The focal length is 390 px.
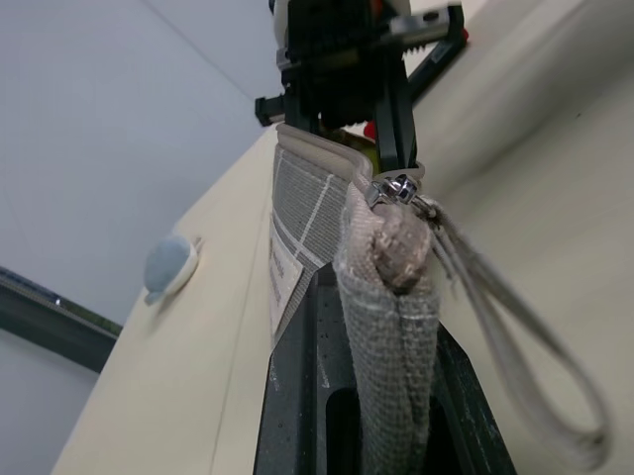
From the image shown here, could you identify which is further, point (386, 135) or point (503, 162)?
point (503, 162)

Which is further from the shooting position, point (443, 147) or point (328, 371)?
point (443, 147)

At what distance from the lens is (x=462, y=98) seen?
289 mm

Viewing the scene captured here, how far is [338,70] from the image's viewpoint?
0.566 ft

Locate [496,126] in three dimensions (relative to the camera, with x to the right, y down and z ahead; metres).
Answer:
(0.110, -0.070, 0.238)

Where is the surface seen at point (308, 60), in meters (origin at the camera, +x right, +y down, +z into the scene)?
(-0.004, -0.077, 0.168)

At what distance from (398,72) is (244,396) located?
0.231 m

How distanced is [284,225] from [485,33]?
29.1 centimetres

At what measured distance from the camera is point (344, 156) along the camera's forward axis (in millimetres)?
110

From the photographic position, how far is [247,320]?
34.5cm

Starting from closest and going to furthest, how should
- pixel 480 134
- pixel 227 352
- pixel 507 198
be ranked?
1. pixel 507 198
2. pixel 480 134
3. pixel 227 352

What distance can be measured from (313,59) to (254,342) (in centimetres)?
22.1

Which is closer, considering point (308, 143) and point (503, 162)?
point (308, 143)

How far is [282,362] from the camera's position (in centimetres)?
6.7

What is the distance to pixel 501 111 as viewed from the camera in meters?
0.243

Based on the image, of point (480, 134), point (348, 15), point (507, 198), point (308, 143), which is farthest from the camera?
point (480, 134)

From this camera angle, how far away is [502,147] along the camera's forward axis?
22.1 centimetres

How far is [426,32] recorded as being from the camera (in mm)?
163

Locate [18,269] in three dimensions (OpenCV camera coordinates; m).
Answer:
(-0.637, 0.063, 0.824)

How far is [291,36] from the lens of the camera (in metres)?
0.164

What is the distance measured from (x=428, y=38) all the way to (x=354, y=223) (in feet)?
0.448

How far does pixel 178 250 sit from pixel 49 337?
52.3 centimetres

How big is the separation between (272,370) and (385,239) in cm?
2.9
